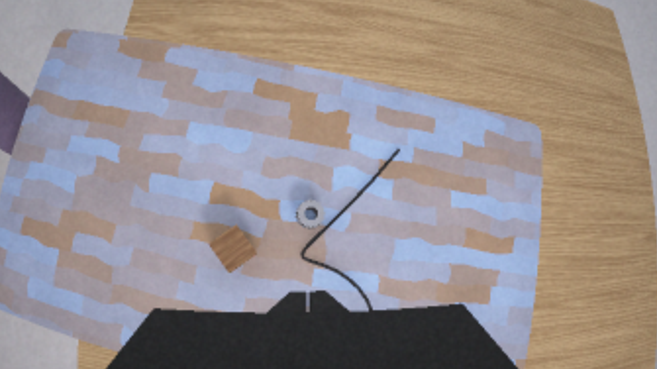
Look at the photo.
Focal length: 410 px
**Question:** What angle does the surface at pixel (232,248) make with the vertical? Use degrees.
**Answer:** 90

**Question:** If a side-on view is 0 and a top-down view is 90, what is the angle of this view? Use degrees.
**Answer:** 75

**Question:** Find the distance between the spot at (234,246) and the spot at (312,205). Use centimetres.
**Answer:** 8.5

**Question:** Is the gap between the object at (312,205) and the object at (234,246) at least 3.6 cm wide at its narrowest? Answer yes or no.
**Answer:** yes

